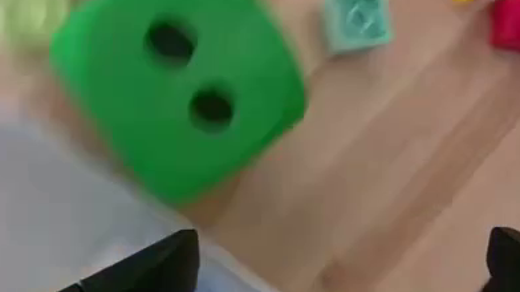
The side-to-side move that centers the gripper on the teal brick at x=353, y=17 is 1.5 centimeters right.
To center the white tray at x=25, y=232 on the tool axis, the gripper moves 14.7 centimeters left and 4.4 centimeters down.
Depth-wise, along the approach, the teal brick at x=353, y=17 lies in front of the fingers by 15.7 centimeters.
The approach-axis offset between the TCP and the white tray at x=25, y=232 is 8.7 centimeters.
